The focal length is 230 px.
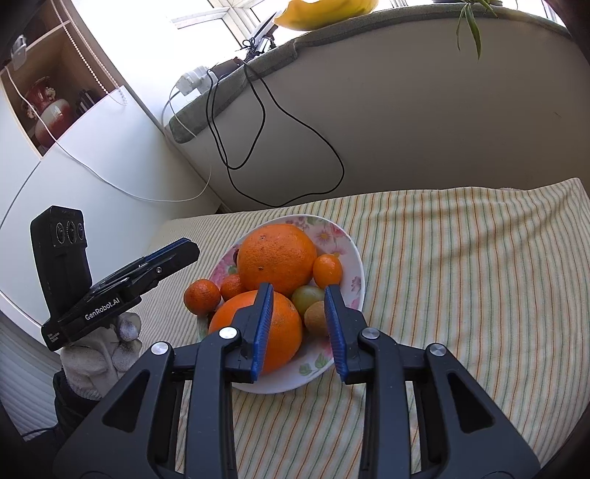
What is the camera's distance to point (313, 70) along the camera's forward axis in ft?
0.984

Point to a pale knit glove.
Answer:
[107,346]

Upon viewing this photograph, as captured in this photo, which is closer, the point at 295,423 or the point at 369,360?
the point at 369,360

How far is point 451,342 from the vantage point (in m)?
0.121

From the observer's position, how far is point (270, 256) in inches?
6.95

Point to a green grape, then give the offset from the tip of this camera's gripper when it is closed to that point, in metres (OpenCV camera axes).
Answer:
(308, 297), offset (0.008, 0.012, 0.039)

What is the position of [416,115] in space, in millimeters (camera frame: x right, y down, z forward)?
(199, -195, 302)

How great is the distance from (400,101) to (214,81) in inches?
15.34

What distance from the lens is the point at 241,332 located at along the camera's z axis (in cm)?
8.1

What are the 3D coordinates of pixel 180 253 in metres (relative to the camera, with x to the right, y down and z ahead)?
(-0.094, 0.016, 0.167)

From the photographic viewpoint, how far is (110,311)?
0.349ft

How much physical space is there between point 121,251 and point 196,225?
0.796ft

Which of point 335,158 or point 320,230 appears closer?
point 320,230

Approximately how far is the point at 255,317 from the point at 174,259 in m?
0.109

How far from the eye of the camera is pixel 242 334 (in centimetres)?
8.0

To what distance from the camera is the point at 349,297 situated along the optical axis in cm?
16.1

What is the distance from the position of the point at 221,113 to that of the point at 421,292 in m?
0.472

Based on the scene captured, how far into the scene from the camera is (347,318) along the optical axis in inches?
3.50

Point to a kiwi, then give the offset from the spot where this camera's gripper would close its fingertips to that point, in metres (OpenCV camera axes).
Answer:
(317,321), offset (0.014, 0.025, 0.020)

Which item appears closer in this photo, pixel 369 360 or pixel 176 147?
pixel 369 360

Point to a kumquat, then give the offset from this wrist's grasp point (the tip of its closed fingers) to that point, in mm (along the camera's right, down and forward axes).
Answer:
(327,271), offset (23, -7, 45)
